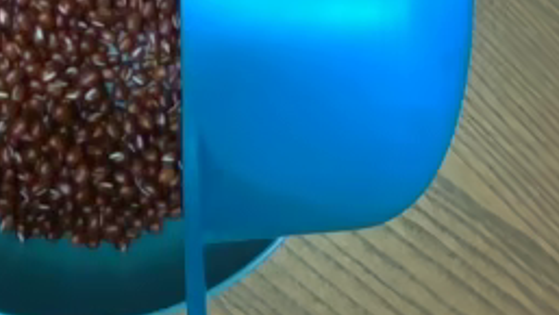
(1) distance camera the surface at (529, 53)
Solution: Estimated at 34.3 cm.
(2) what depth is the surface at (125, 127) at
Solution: Depth: 25.5 cm.
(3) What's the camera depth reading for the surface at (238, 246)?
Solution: Roughly 22.5 cm from the viewpoint.
